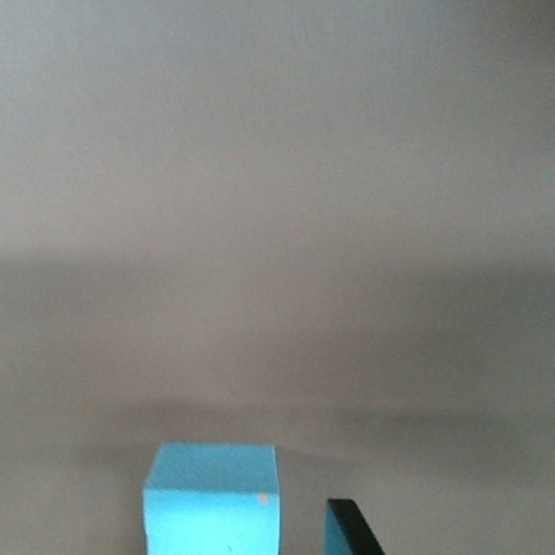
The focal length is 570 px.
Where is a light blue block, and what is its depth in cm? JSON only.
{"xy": [211, 504], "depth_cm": 24.1}
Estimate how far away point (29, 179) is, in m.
0.263
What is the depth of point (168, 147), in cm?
25.3
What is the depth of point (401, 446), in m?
0.284
